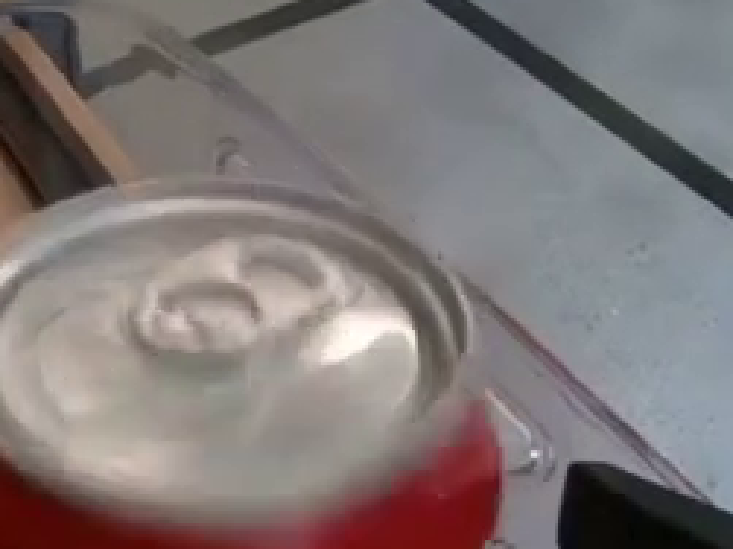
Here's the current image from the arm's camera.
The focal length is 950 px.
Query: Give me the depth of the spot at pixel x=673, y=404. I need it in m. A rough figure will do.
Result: Approximately 1.31 meters
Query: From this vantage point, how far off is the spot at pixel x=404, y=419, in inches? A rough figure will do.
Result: Approximately 4 inches
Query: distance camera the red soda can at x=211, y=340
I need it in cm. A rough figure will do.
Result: Approximately 9 centimeters
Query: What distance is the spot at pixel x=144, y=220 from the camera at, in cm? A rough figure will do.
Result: Approximately 10 centimeters
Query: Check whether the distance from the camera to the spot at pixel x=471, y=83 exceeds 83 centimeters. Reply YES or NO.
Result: YES
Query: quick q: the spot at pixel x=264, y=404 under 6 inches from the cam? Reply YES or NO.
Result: YES
